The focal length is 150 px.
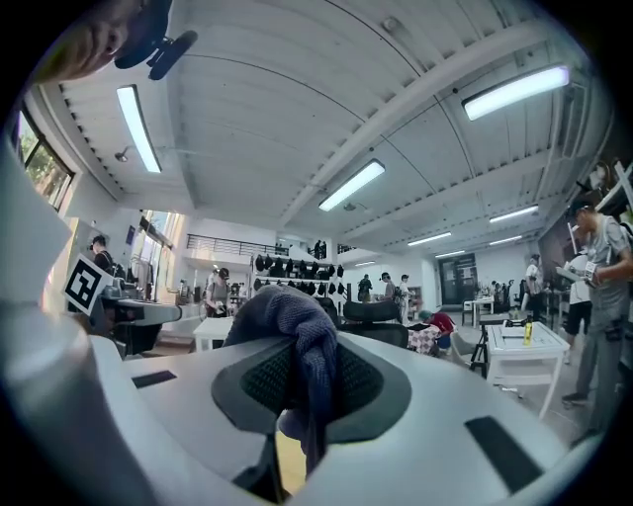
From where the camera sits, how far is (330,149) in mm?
1609

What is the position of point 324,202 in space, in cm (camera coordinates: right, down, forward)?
(10.7, -81.6, 216.3)

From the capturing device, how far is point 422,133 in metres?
1.205

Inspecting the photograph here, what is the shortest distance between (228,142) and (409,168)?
2436mm

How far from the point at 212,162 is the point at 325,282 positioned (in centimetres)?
293.7

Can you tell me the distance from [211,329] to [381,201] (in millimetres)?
3296

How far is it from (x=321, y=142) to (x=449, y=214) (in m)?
3.384

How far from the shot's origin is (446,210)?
8.746ft

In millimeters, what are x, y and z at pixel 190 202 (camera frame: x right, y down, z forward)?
(-2307, -986, 2132)

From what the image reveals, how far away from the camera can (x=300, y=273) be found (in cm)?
300.7

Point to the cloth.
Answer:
[316,344]

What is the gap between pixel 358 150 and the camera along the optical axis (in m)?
1.419

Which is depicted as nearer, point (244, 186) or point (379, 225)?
point (244, 186)

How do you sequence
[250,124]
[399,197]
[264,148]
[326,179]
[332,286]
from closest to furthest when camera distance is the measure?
[250,124] → [264,148] → [326,179] → [399,197] → [332,286]

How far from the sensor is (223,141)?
1360 mm

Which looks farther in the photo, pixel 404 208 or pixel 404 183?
pixel 404 208

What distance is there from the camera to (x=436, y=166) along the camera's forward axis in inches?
63.83

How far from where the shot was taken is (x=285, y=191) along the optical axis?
2.436 m
